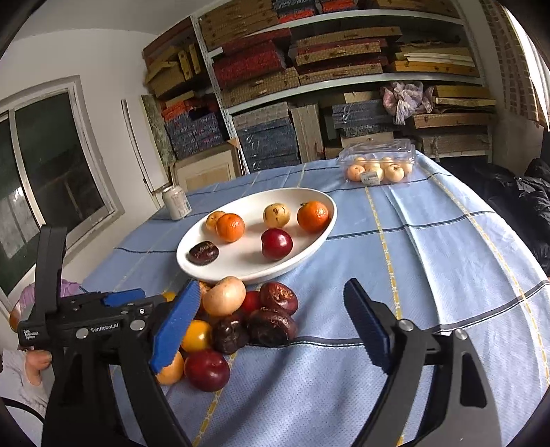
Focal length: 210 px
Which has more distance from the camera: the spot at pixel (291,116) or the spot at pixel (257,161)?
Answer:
spot at pixel (257,161)
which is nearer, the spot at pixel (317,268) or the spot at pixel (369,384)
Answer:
spot at pixel (369,384)
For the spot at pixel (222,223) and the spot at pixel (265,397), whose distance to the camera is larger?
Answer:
spot at pixel (222,223)
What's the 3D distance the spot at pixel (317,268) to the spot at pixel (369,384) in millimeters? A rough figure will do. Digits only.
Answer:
156
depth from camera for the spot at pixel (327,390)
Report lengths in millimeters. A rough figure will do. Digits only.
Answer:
125
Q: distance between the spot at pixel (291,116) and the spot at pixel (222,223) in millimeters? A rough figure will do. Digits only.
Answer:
1193
